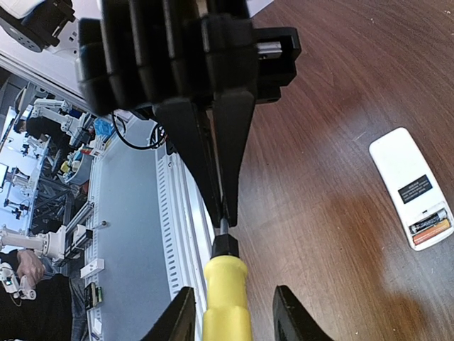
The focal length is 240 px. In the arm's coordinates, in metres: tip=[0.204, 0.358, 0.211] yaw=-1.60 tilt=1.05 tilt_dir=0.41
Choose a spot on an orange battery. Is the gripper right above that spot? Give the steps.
Orange battery: at (423, 238)
Where the gripper would land: (234, 298)
Error right in the picture ≈ 0.100 m
Error up in the picture ≈ 0.027 m
Picture right, in the arm's axes = (cos(yaw), sin(yaw)) = (cos(-1.60), sin(-1.60)) = (-0.029, -1.000)
Picture up, in the arm's axes = (-sin(yaw), cos(yaw)) = (1.000, -0.029)
Move = error right · picture right + error up · picture up = 0.100 · (-0.029, -1.000) + 0.027 · (1.000, -0.029) = (0.024, -0.101) m
Goal = tip + move = (0.204, 0.358) + (0.024, -0.101) = (0.228, 0.257) m
Distance to move = √(0.024² + (-0.101)²) = 0.104 m
Lined up (within 0.02 m)? 0.104 ≥ 0.02, so no
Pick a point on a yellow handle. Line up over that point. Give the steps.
Yellow handle: at (228, 316)
Where the gripper would land: (234, 298)
Error right in the picture ≈ 0.012 m (as if seen from straight overhead; perspective puts the point's pixel left of the landing spot)
Error up in the picture ≈ -0.006 m
Picture right, in the arm's axes = (cos(yaw), sin(yaw)) = (cos(-1.60), sin(-1.60)) = (-0.029, -1.000)
Picture up, in the arm's axes = (-sin(yaw), cos(yaw)) = (1.000, -0.029)
Move = error right · picture right + error up · picture up = 0.012 · (-0.029, -1.000) + (-0.006) · (1.000, -0.029) = (-0.006, -0.012) m
Goal = tip + move = (0.204, 0.358) + (-0.006, -0.012) = (0.198, 0.346) m
Distance to move = √((-0.006)² + (-0.012)²) = 0.013 m
Lined up to begin with (within 0.02 m)? 0.013 < 0.02, so yes
